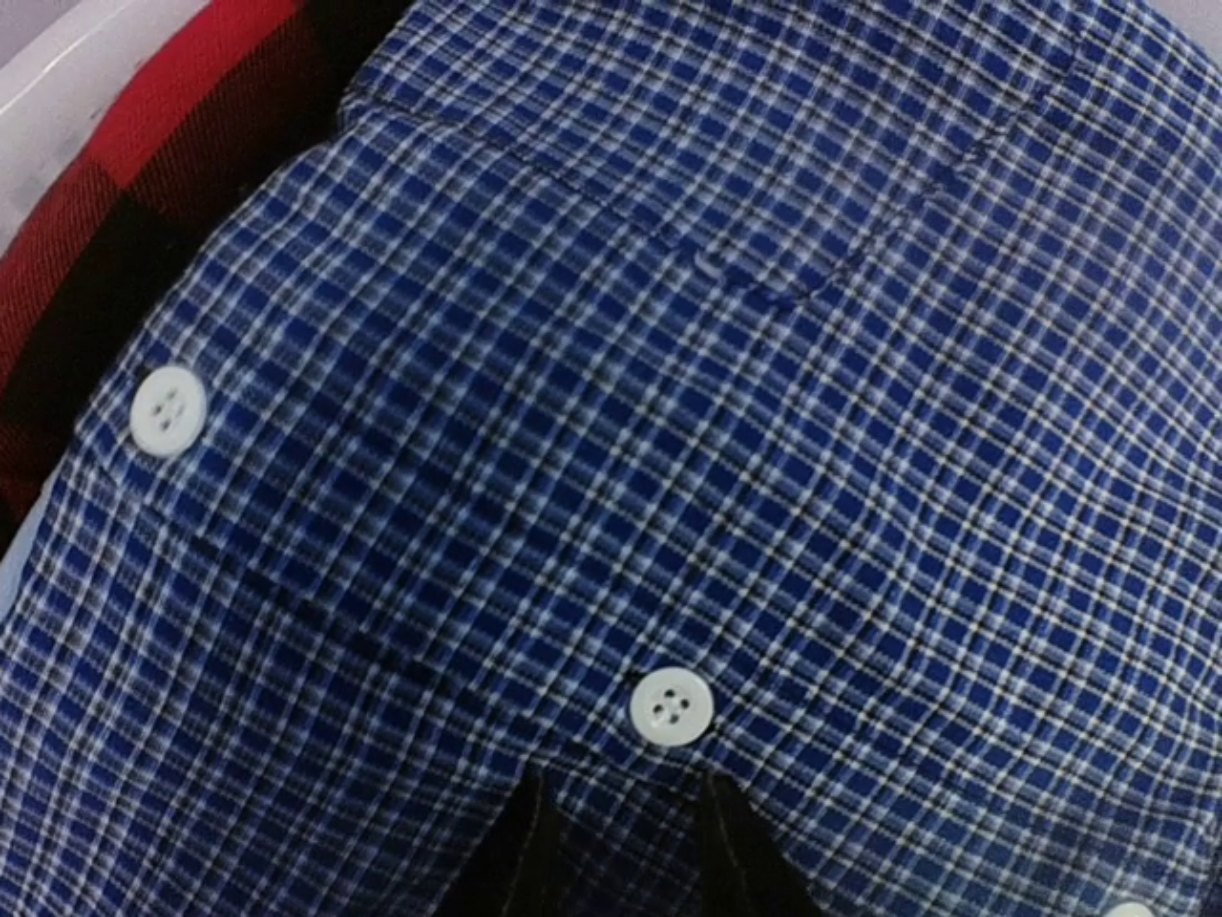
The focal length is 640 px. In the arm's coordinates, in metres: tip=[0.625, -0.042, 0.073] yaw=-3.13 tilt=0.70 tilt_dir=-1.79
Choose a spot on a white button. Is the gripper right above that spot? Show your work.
White button: pixel (673, 698)
Going straight down, the gripper lands at: (628, 806)
Offset right in the picture ≈ 0.007 m
Offset up in the picture ≈ 0.019 m
Picture right, in the arm's axes = (cos(yaw), sin(yaw)) = (cos(-3.13), sin(-3.13)) = (-1.000, -0.012)
Picture up, in the arm's axes = (-sin(yaw), cos(yaw)) = (0.012, -1.000)
Move = offset right × picture right + offset up × picture up = 0.007 × (-1.000, -0.012) + 0.019 × (0.012, -1.000) = (-0.007, -0.019) m
New position = tip + move = (0.625, -0.042) + (-0.007, -0.019) = (0.618, -0.061) m
Length of the move = √((-0.007)² + (-0.019)²) = 0.02025 m
Lined up (within 0.02 m)? 0.02025 ≥ 0.02, so no
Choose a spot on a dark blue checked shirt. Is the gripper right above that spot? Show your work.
Dark blue checked shirt: pixel (760, 348)
Going straight down, the gripper lands at: (628, 806)
Offset right in the picture ≈ 0.020 m
Offset up in the picture ≈ 0.072 m
Picture right, in the arm's axes = (cos(yaw), sin(yaw)) = (cos(-3.13), sin(-3.13)) = (-1.000, -0.012)
Picture up, in the arm's axes = (-sin(yaw), cos(yaw)) = (0.012, -1.000)
Move = offset right × picture right + offset up × picture up = 0.020 × (-1.000, -0.012) + 0.072 × (0.012, -1.000) = (-0.019, -0.072) m
New position = tip + move = (0.625, -0.042) + (-0.019, -0.072) = (0.606, -0.114) m
Length of the move = √((-0.019)² + (-0.072)²) = 0.074 m
Lined up (within 0.02 m)? 0.074 ≥ 0.02, so no
